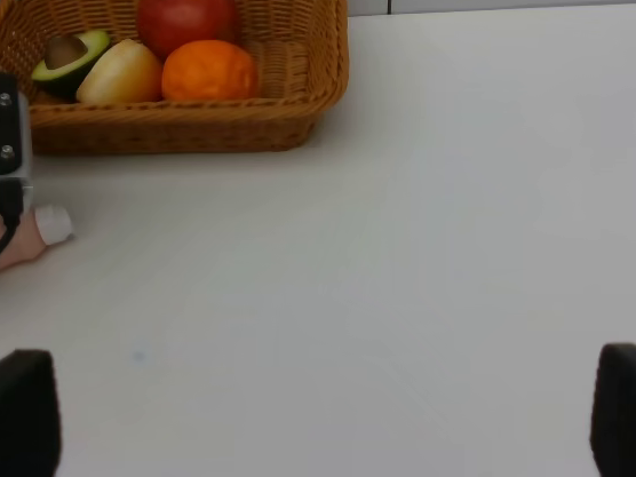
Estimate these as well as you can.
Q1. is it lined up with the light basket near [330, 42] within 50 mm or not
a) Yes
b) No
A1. a)

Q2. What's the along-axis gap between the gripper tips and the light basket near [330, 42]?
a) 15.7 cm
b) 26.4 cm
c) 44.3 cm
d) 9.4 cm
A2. c)

